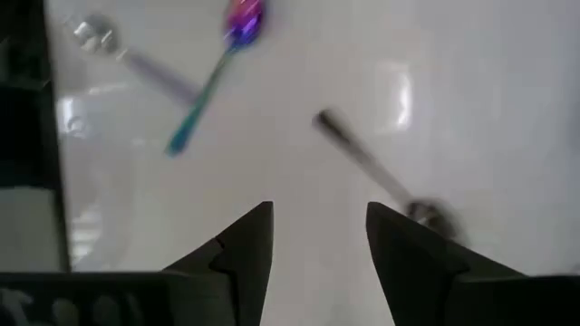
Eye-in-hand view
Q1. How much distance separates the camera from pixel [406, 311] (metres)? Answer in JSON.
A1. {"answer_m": 0.076}

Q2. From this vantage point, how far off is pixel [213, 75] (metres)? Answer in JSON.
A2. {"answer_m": 0.324}

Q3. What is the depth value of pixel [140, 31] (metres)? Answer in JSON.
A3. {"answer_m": 0.330}

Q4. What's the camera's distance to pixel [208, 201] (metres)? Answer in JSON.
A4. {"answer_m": 0.342}

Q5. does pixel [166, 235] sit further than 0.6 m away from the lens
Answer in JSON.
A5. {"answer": false}

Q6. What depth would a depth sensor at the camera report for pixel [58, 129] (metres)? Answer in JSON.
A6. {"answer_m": 0.358}

